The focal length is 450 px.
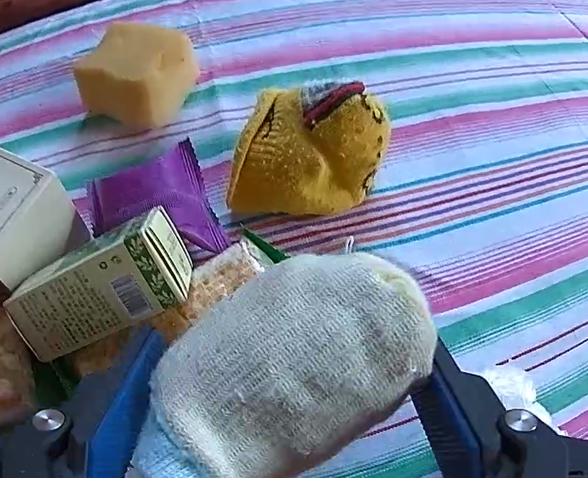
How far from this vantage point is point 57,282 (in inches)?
5.68

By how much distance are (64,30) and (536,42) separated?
1.270 feet

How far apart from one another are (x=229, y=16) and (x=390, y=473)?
1.014 ft

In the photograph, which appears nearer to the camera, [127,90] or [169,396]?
[169,396]

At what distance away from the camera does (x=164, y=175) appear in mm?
185

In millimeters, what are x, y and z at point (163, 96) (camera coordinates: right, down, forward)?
(-73, -79, 233)

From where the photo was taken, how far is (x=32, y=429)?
0.220 feet

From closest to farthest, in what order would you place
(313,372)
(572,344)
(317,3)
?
(313,372) < (572,344) < (317,3)

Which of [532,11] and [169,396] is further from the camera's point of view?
[532,11]

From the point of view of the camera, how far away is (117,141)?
0.785 ft

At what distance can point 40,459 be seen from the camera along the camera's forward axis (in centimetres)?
6.1

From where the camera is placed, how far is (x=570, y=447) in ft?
0.220

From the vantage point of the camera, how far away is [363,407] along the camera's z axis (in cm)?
8.6

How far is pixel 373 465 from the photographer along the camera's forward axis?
0.501 ft

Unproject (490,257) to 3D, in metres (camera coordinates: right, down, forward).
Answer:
(0.094, 0.010, 0.200)

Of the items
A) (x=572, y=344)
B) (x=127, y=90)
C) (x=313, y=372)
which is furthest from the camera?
(x=127, y=90)

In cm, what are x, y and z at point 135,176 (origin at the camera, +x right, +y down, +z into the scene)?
(-6.8, -2.6, 18.3)

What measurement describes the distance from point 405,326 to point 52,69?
0.310 metres

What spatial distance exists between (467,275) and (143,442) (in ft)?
0.520

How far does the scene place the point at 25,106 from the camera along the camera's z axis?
25.8 cm

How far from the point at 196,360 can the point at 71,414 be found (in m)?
0.029

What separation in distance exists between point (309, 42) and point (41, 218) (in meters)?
0.209
